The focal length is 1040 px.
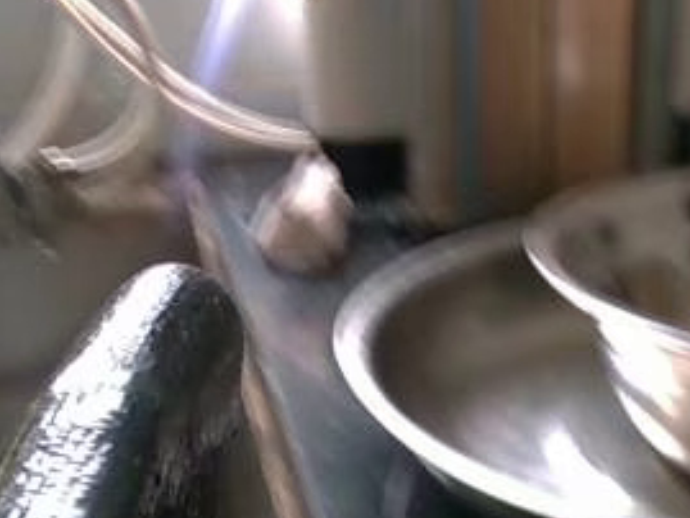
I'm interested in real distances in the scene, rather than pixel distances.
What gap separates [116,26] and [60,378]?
1.591ft

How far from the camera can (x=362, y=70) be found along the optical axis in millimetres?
499

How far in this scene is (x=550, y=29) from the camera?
420mm

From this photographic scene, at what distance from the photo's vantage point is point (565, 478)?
241 millimetres

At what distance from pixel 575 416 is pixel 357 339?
6.5cm

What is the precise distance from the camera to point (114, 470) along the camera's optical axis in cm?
6.4

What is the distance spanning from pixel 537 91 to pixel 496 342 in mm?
169

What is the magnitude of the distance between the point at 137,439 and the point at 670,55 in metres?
0.403

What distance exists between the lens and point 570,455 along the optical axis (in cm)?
24.9

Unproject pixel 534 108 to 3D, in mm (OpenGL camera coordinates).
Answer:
(79, 62, -429)

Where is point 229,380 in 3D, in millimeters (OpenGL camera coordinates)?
(-10, -11, -88)

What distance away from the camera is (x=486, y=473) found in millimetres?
196

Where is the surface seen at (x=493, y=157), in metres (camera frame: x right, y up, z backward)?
(0.062, 0.042, -0.433)

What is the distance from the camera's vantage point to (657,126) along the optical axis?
43.5 cm

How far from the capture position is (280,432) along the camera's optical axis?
0.259 metres

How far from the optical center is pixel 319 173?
444 mm

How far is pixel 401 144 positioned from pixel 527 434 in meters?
0.278
